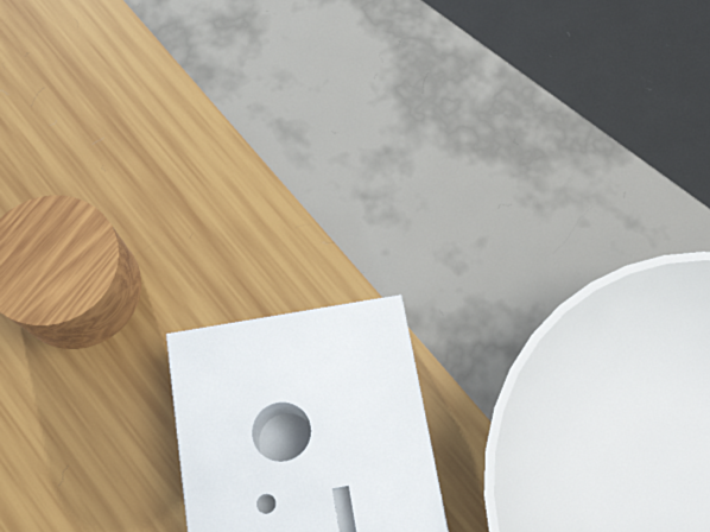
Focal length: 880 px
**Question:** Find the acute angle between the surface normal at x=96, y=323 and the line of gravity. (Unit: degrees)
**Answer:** 90

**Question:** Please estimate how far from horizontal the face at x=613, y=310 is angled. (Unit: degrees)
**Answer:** 62

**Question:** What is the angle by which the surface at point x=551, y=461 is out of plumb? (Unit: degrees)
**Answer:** 50

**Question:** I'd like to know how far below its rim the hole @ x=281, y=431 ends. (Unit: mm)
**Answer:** 25

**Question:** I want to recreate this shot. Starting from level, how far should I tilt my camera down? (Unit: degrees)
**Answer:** 71

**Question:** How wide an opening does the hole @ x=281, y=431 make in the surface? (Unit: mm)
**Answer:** 21

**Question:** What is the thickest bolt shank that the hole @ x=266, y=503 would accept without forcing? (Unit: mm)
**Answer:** 7

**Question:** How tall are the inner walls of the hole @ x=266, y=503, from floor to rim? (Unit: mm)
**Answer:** 9

